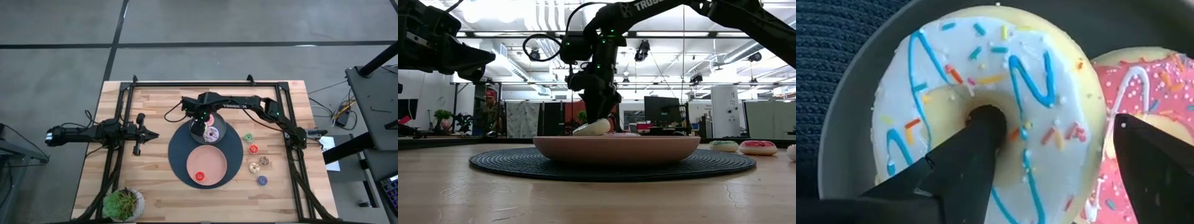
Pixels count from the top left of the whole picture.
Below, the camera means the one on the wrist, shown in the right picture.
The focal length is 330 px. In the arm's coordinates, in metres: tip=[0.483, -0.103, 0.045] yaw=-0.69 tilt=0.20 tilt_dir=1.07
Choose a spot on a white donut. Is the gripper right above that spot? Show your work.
White donut: at (1055, 110)
Spot straight below the gripper: (1063, 133)
Offset right in the picture ≈ -0.003 m
Offset up in the picture ≈ 0.009 m
Picture right, in the arm's axes = (cos(yaw), sin(yaw)) = (cos(-0.69), sin(-0.69)) = (0.771, -0.637)
Picture up, in the arm's axes = (-sin(yaw), cos(yaw)) = (0.637, 0.771)
Move = offset right × picture right + offset up × picture up = -0.003 × (0.771, -0.637) + 0.009 × (0.637, 0.771) = (0.003, 0.009) m
Target = tip + move = (0.483, -0.103) + (0.003, 0.009) = (0.486, -0.094) m
Distance to move = √(0.003² + 0.009²) = 0.009 m
Lined up (within 0.02 m)? 0.009 < 0.02, so yes
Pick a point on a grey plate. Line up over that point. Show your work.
Grey plate: at (861, 98)
Spot straight below the gripper: (1063, 133)
Offset right in the picture ≈ -0.087 m
Offset up in the picture ≈ 0.002 m
Picture right, in the arm's axes = (cos(yaw), sin(yaw)) = (cos(-0.69), sin(-0.69)) = (0.771, -0.637)
Picture up, in the arm's axes = (-sin(yaw), cos(yaw)) = (0.637, 0.771)
Move = offset right × picture right + offset up × picture up = -0.087 × (0.771, -0.637) + 0.002 × (0.637, 0.771) = (-0.066, 0.057) m
Target = tip + move = (0.483, -0.103) + (-0.066, 0.057) = (0.417, -0.046) m
Distance to move = √((-0.066)² + 0.057²) = 0.087 m
Lined up to begin with (within 0.02 m)? 0.087 ≥ 0.02, so no
